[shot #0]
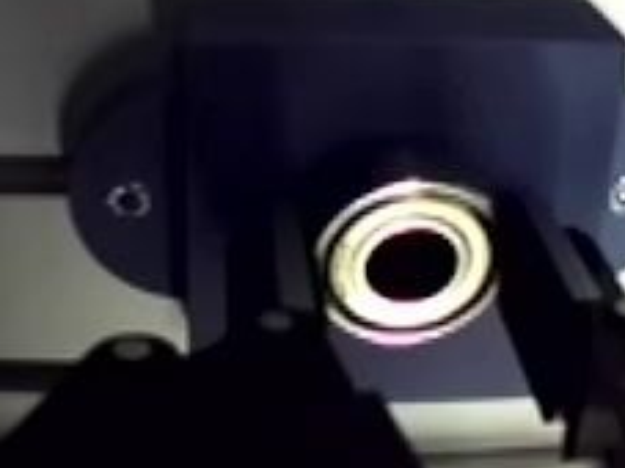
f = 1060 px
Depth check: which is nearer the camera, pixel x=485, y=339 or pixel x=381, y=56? Pixel x=381, y=56 is nearer the lens.
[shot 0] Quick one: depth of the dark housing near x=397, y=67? 16.9 cm, roughly.
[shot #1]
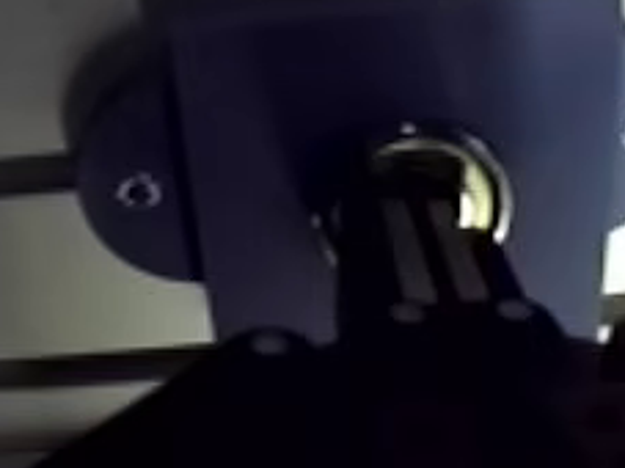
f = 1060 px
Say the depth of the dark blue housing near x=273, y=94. About 17.1 cm from the camera.
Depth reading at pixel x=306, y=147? About 17.6 cm.
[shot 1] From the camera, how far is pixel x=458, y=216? That's 17.8 cm.
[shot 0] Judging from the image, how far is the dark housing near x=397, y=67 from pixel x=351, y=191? Straight line: 2.2 cm.
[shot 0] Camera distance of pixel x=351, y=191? 17.5 cm or so.
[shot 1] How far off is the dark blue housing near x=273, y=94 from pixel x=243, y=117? That's roughly 0.6 cm.
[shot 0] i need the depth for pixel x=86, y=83 Somewhere near 19.1 cm.
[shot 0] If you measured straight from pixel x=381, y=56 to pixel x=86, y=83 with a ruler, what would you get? I'd say 5.8 cm.
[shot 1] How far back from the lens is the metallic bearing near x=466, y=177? The metallic bearing near x=466, y=177 sits about 17.8 cm away.
